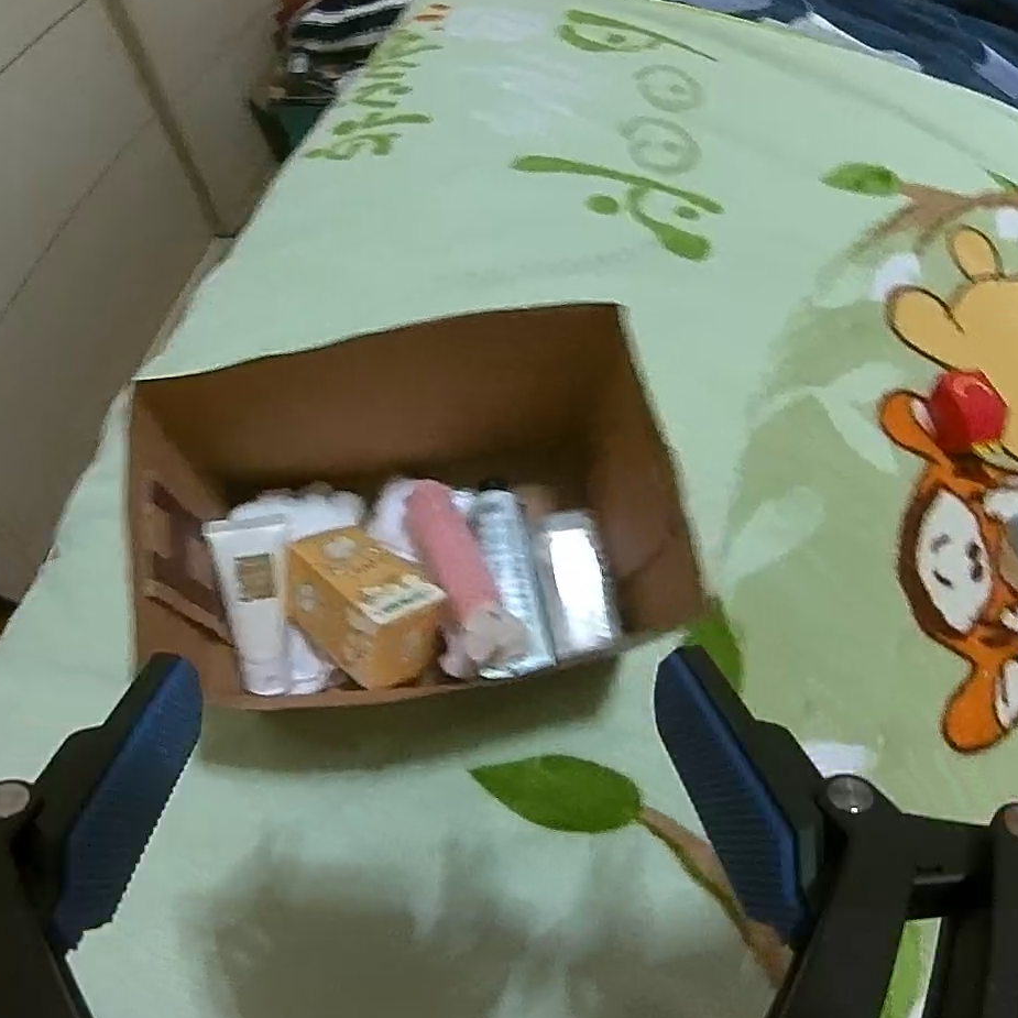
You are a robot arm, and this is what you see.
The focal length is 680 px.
> Would the horizontal pixel coordinate of the centre be smaller than that of the white tube?
A. no B. yes
A
> If a hand at the photo's centre reaches for the white tube, does it go right or left?
A. left B. right
A
